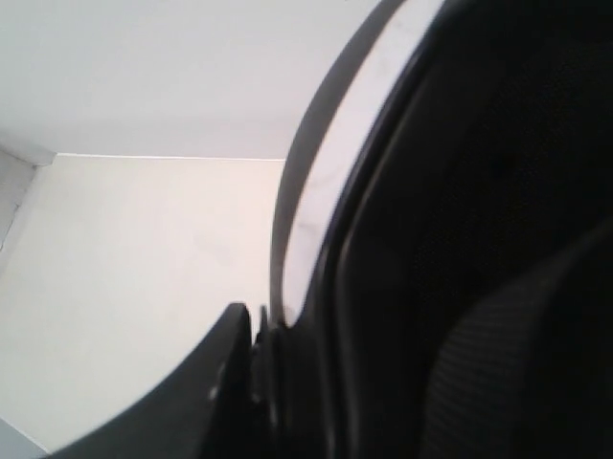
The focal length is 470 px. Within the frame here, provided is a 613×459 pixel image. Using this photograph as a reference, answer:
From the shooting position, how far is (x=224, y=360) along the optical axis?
88mm

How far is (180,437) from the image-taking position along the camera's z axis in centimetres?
6.4

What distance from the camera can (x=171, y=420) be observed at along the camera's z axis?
6.8cm

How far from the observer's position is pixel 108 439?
0.063 m

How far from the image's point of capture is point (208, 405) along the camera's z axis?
0.240ft

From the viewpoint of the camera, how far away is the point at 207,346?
9.3 cm
